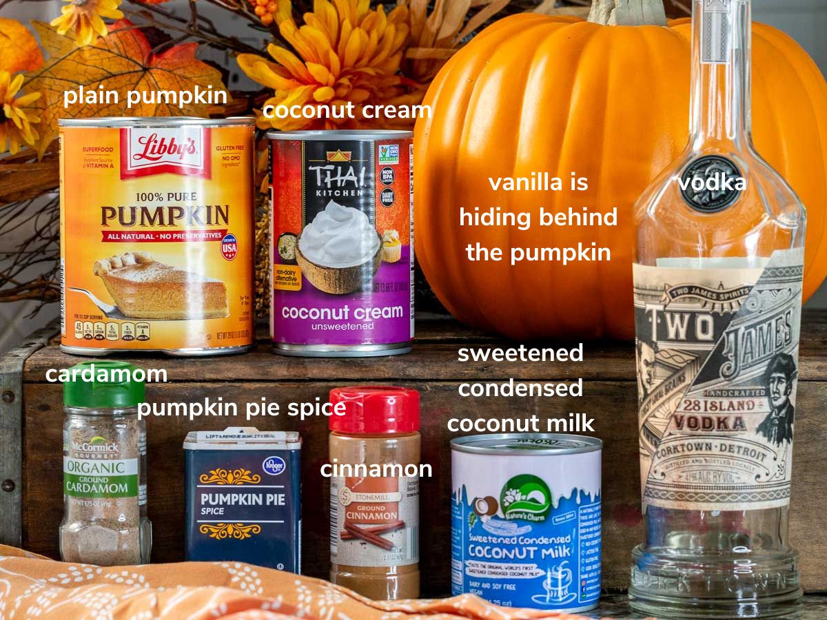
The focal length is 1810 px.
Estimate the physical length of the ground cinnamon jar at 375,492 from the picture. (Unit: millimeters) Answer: about 104 millimeters
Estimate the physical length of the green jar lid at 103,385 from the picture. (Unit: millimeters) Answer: about 40 millimeters
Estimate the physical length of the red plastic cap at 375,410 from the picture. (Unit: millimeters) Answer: about 43 millimeters
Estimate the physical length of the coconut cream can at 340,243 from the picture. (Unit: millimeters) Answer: about 116 millimeters
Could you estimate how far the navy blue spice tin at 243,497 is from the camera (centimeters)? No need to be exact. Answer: about 90 centimeters
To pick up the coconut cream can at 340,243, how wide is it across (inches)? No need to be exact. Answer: about 3 inches
